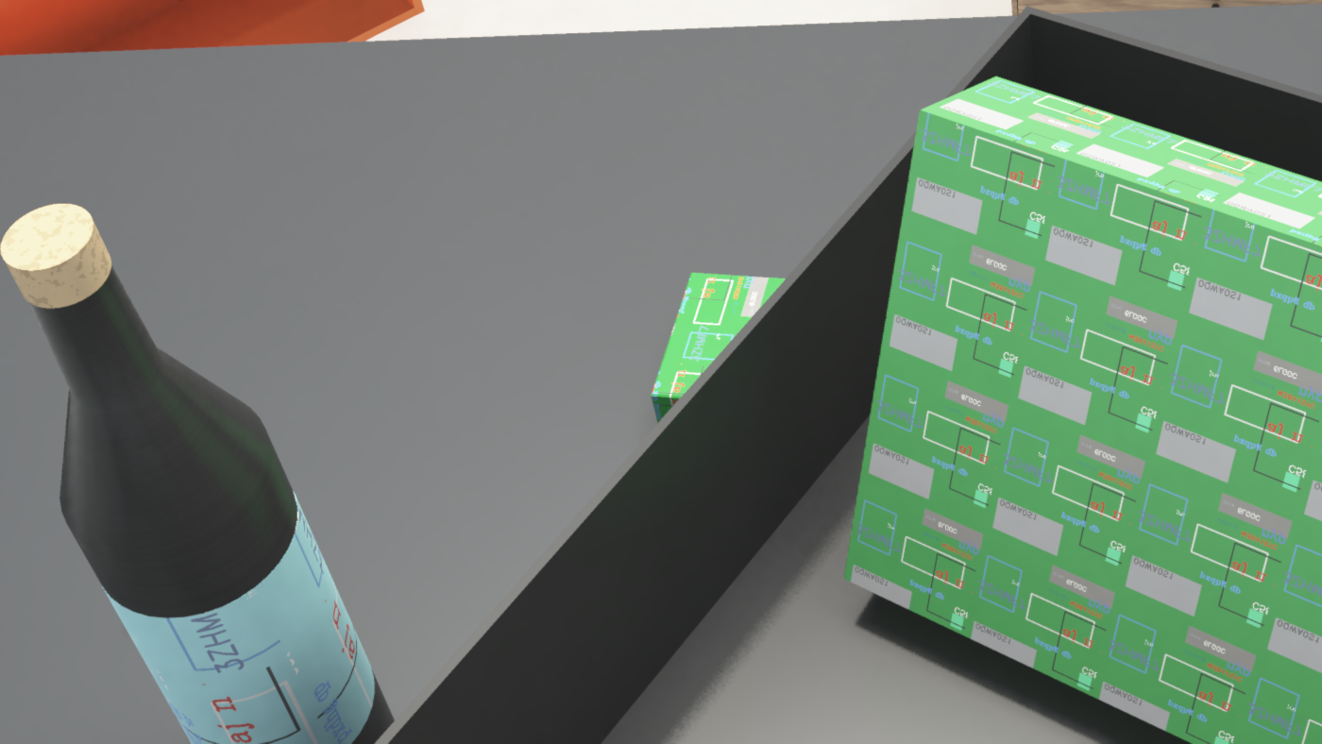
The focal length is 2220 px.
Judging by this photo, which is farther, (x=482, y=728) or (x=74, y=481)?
(x=482, y=728)

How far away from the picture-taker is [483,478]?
1007mm

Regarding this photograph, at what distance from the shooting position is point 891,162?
92.6 centimetres

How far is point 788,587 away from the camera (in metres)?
0.93

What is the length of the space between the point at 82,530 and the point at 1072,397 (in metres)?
0.35

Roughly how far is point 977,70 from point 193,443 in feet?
1.28

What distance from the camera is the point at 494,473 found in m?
1.01

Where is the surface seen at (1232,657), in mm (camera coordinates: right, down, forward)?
(206, 103, 801)

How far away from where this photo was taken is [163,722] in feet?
3.09

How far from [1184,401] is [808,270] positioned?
17.6 cm

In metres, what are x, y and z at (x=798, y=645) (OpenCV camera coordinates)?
(0.056, 0.112, 0.911)

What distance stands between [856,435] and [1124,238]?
23.4cm

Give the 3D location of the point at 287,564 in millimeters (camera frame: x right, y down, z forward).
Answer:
(-134, 69, 798)

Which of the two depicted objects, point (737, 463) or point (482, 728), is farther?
point (737, 463)

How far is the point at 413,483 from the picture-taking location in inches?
39.82

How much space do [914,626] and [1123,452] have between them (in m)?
0.14

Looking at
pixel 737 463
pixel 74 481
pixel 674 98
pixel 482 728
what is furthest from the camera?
pixel 674 98

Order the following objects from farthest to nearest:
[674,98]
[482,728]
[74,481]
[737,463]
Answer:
[674,98]
[737,463]
[482,728]
[74,481]

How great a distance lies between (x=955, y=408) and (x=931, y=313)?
0.123 feet

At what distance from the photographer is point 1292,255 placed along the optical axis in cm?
73.8

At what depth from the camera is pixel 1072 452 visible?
0.81 metres

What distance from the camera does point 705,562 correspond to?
91.2 cm
